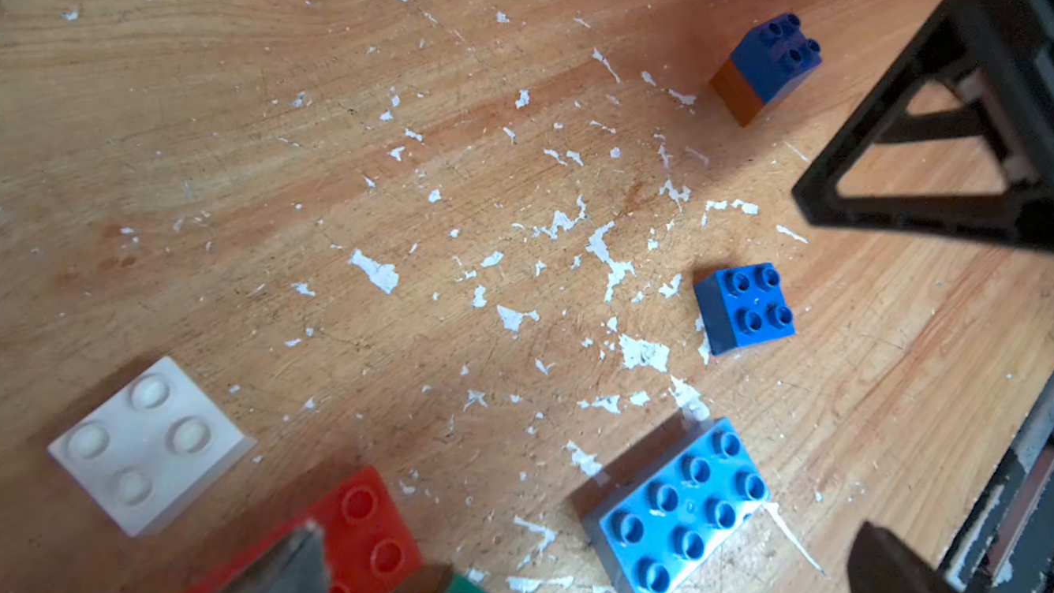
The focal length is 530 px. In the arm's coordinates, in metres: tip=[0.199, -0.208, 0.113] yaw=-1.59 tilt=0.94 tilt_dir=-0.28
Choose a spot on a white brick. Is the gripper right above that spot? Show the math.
White brick: pixel (147, 443)
Going straight down, the gripper lands at: (483, 533)
Gap right in the image ≈ -0.096 m
Gap up in the image ≈ 0.022 m
Image right, in the arm's axes = (cos(yaw), sin(yaw)) = (cos(-1.59), sin(-1.59)) = (-0.019, -1.000)
Image up, in the arm's axes = (-sin(yaw), cos(yaw)) = (1.000, -0.019)
Move = gap right × image right + gap up × image up = -0.096 × (-0.019, -1.000) + 0.022 × (1.000, -0.019) = (0.024, 0.096) m
Goal = tip + move = (0.199, -0.208) + (0.024, 0.096) = (0.223, -0.112) m
Distance to move = √(0.024² + 0.096²) = 0.099 m
Lined up (within 0.02 m)? 0.099 ≥ 0.02, so no
